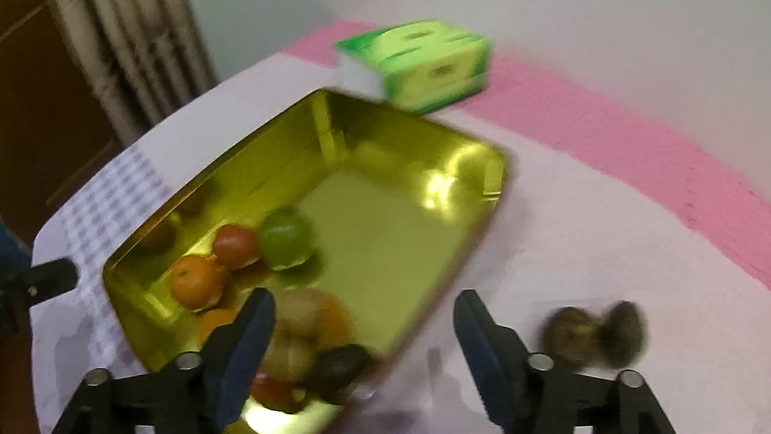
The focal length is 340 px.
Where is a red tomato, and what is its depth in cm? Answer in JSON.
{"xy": [235, 246], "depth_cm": 20.5}
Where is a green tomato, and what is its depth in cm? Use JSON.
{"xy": [286, 231], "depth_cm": 20.1}
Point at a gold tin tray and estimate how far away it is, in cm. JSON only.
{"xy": [399, 194], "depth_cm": 25.1}
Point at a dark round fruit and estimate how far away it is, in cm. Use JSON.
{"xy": [569, 337], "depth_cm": 14.5}
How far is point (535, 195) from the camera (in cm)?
23.7
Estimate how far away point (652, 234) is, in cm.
19.6
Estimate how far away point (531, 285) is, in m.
0.191
